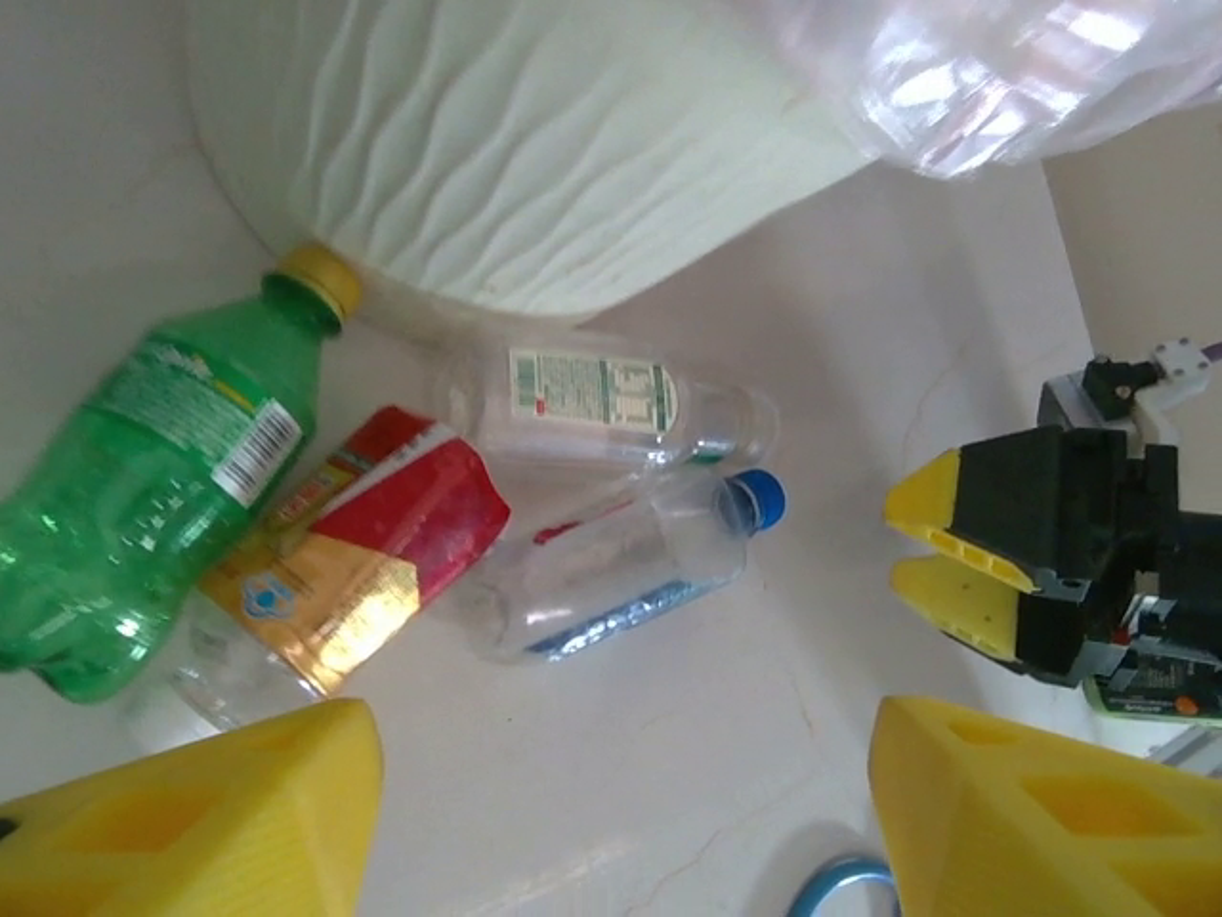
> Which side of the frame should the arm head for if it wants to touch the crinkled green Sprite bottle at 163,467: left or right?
Left
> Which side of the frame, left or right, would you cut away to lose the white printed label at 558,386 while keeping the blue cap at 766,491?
Left
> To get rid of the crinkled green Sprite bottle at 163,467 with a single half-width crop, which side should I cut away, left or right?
Left
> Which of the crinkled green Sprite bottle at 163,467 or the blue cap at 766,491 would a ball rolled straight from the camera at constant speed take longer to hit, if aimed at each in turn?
The blue cap
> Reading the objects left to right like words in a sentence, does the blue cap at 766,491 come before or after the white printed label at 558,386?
After
